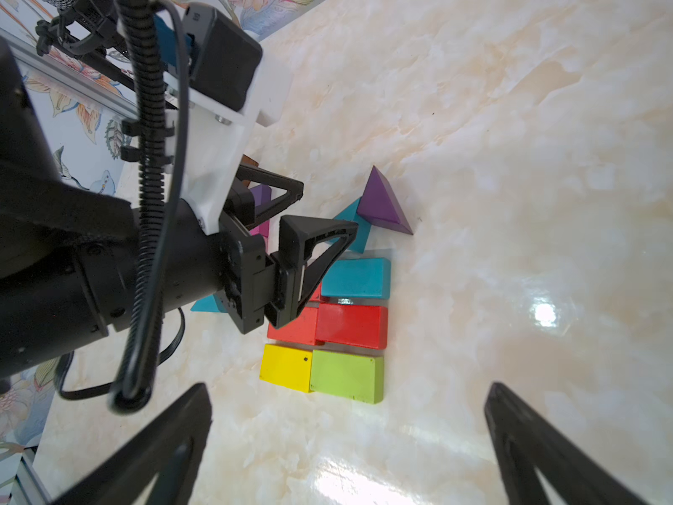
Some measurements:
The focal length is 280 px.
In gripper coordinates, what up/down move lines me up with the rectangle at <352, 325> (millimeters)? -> down by 69 mm
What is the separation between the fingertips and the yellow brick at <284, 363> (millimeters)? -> 176 mm
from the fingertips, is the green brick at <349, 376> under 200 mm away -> yes
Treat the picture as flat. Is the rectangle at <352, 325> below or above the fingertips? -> above
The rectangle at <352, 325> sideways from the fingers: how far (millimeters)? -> right by 3 mm
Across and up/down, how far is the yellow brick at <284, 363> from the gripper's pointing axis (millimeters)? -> left by 57 mm / down by 117 mm
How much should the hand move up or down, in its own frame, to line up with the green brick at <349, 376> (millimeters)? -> down by 96 mm
